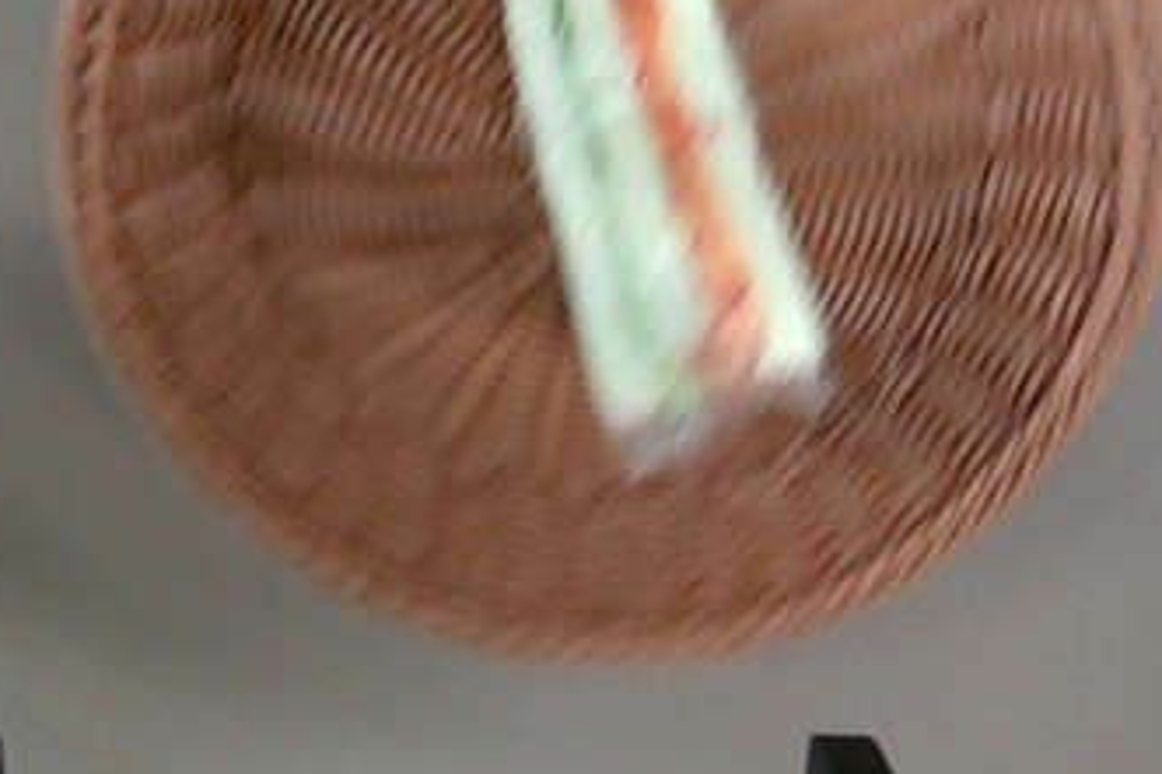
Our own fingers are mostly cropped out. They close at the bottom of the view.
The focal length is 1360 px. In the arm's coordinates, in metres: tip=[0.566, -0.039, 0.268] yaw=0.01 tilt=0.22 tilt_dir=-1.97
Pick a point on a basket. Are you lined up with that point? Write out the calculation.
Basket: pixel (309, 239)
Going straight down, the gripper lands at: (548, 183)
Error right in the picture: about -0.073 m
Error up in the picture: about -0.019 m
Picture right, in the arm's axes = (cos(yaw), sin(yaw)) = (cos(0.01), sin(0.01)) = (1.000, 0.010)
Picture up, in the arm's axes = (-sin(yaw), cos(yaw)) = (-0.010, 1.000)
Move = error right * picture right + error up * picture up = -0.073 * (1.000, 0.010) + (-0.019) * (-0.010, 1.000) = (-0.073, -0.020) m
Target = tip + move = (0.566, -0.039) + (-0.073, -0.020) = (0.493, -0.059) m
Distance to move = sqrt((-0.073)^2 + (-0.020)^2) = 0.076 m
Lined up (within 0.02 m)? 0.076 >= 0.02, so no
